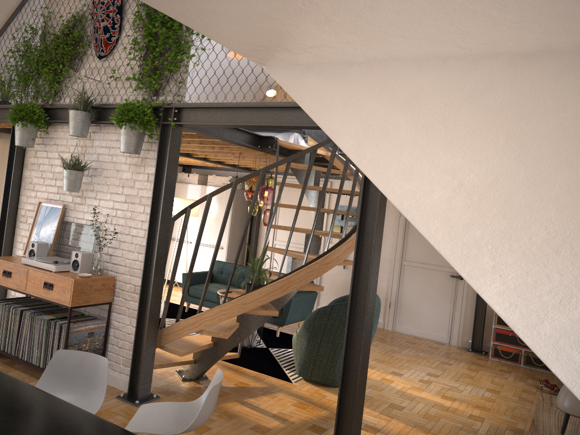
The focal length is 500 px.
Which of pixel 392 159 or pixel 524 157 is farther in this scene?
pixel 392 159

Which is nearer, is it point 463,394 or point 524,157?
point 524,157

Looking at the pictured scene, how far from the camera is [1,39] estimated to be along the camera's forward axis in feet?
19.4

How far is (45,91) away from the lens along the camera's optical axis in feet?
17.0

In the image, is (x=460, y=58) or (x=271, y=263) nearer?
(x=460, y=58)

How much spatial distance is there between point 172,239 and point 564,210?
913 cm

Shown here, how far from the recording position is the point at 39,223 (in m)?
5.09

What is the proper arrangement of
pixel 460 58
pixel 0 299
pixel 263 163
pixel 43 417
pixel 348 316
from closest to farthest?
1. pixel 460 58
2. pixel 43 417
3. pixel 348 316
4. pixel 0 299
5. pixel 263 163

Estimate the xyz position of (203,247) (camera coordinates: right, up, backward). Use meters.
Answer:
(-1.62, -0.97, -9.41)

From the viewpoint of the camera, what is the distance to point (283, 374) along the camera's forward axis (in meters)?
5.31

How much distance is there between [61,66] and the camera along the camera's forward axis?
515 centimetres

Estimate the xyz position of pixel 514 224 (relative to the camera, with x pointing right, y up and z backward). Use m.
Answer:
(0.54, -0.07, -1.20)

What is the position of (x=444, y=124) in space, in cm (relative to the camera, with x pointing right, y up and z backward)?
(40, 19, -131)

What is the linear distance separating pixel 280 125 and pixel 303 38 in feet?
7.87

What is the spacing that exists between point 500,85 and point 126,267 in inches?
155

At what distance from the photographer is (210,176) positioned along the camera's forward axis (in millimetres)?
9509

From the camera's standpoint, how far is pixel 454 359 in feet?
22.1

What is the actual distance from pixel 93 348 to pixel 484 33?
4.30 metres

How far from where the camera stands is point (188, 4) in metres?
1.15

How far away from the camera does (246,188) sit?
261 inches

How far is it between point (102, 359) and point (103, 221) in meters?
2.31

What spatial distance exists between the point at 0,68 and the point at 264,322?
422cm

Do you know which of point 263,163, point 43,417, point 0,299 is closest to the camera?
point 43,417
